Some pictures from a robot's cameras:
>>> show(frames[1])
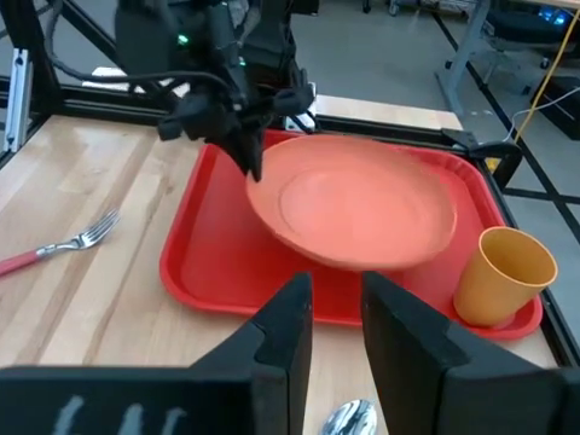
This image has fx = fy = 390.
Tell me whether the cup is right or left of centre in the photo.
Right
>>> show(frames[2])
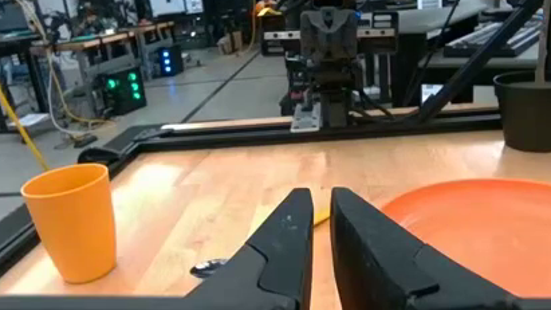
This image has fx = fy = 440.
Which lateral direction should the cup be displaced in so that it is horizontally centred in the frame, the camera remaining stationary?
Right
